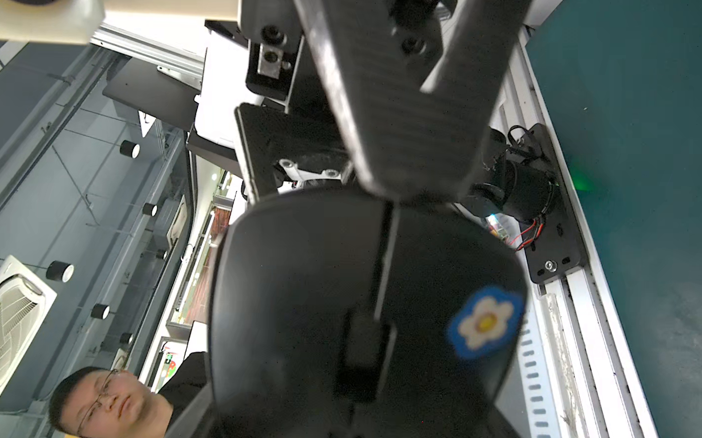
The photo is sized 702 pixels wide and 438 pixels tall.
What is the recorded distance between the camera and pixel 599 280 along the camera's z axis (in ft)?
1.143

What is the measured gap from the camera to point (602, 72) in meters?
0.402

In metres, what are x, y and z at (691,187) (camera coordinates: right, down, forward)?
(0.281, -0.025, 0.294)

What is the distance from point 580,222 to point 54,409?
48.56 inches

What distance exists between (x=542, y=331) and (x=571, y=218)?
0.404ft

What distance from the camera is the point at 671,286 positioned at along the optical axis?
0.291 metres

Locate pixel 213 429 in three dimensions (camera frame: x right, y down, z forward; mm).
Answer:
(-35, 49, 83)

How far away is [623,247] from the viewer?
333 millimetres

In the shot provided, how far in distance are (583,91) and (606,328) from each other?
0.851 ft

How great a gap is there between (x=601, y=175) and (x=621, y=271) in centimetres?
10.0

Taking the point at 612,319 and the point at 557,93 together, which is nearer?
the point at 612,319

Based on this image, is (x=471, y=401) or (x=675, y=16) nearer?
(x=471, y=401)

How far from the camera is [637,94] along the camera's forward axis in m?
0.356

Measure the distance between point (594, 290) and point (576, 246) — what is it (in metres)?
0.044

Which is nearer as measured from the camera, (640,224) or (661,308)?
(661,308)

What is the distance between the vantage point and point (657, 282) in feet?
0.989

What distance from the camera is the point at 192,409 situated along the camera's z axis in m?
0.085

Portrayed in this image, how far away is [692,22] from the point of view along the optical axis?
32.4cm

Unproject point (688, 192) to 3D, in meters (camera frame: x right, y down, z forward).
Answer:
(0.279, -0.021, 0.295)

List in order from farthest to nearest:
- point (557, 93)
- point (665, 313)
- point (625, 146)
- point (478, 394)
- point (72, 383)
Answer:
point (72, 383) → point (557, 93) → point (625, 146) → point (665, 313) → point (478, 394)

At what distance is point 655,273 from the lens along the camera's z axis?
30.4 centimetres

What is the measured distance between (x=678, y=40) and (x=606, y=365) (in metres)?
0.293

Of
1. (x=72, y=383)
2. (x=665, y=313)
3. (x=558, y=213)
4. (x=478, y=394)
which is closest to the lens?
(x=478, y=394)
